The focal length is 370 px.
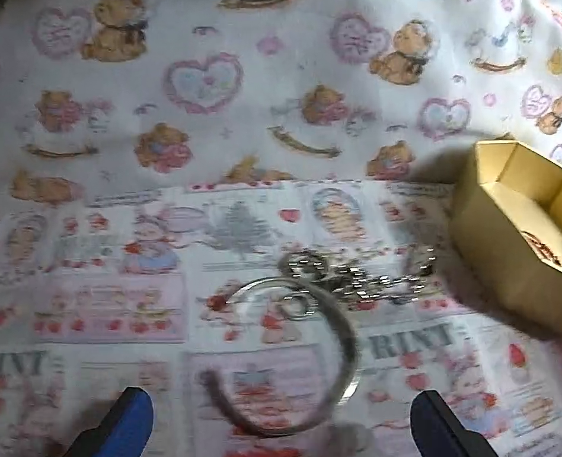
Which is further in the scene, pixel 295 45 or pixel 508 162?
pixel 508 162

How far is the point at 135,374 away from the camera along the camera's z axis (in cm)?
12.1

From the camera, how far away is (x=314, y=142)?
0.194 meters

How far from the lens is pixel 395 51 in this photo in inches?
6.15

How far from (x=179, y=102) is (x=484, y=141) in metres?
0.173

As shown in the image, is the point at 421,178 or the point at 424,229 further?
the point at 421,178

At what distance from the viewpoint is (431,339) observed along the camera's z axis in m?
0.145

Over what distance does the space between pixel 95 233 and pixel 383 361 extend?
0.148 m

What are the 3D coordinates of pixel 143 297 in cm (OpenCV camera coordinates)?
(-5.8, 2.8, 14.5)

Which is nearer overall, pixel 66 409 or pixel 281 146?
pixel 66 409

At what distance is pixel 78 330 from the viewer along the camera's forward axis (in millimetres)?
129

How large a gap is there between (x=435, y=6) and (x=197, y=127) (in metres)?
0.131

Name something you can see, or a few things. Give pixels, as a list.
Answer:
- silver bangle (293, 354)

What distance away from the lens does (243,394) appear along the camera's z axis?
0.401 feet

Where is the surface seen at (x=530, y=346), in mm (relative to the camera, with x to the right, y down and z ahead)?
(126, 53, 144)

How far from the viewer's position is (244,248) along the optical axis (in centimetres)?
17.0

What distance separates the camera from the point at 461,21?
144 mm

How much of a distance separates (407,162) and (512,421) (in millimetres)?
154
